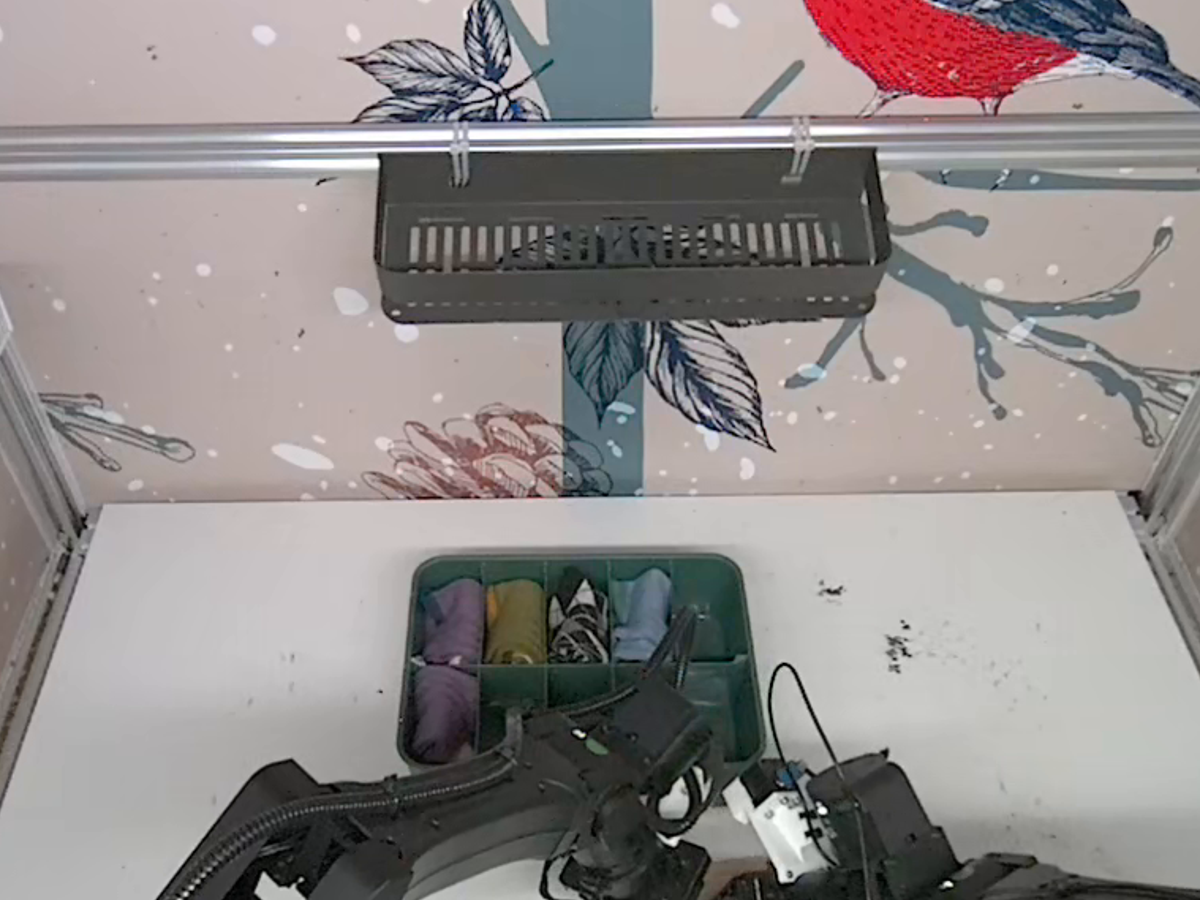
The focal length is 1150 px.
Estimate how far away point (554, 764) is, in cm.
68.8
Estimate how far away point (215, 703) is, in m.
1.07
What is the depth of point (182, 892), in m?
0.54
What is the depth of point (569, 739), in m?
0.72
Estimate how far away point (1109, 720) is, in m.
1.06
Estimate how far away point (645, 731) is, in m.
0.77
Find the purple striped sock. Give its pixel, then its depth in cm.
(443, 701), 98.0 cm
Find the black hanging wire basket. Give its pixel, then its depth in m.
(792, 247), 0.944 m
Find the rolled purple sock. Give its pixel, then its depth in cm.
(451, 614), 106.0 cm
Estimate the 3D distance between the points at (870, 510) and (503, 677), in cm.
45.9
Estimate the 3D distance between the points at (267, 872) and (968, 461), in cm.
92.2
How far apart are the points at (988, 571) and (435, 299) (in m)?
0.63
